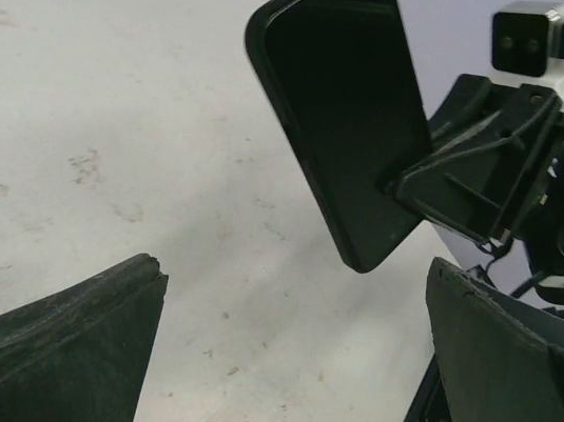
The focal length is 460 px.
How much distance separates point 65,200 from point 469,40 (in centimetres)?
64.0

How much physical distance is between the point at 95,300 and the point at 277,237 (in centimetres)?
36.4

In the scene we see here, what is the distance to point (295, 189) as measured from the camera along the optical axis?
53.3 centimetres

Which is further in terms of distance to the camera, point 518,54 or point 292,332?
point 292,332

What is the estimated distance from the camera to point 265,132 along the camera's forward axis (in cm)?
55.1

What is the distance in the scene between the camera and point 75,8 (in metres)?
0.436

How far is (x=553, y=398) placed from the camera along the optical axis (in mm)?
66

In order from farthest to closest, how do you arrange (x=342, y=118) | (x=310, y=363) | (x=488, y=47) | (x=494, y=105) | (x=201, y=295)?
(x=488, y=47) → (x=310, y=363) → (x=201, y=295) → (x=494, y=105) → (x=342, y=118)

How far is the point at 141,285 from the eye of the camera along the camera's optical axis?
132mm

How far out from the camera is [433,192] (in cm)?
24.3

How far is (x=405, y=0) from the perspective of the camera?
0.735m

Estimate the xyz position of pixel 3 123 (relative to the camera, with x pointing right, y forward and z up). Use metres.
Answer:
(-0.194, 0.327, 0.061)

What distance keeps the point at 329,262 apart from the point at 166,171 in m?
0.204

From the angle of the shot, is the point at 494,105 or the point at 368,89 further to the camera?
the point at 494,105

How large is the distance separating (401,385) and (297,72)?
1.327 feet

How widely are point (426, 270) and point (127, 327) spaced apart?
0.591 m

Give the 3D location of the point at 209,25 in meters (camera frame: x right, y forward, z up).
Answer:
(-0.092, 0.588, 0.237)

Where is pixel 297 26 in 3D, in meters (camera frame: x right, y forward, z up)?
(0.006, 0.168, 0.068)

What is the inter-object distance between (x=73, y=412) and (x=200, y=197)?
331 mm

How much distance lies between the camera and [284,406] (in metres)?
0.364

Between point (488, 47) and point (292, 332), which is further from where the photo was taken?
point (488, 47)

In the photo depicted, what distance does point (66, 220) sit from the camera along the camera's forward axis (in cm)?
32.2

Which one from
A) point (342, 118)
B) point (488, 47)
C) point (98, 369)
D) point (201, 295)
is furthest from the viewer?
point (488, 47)
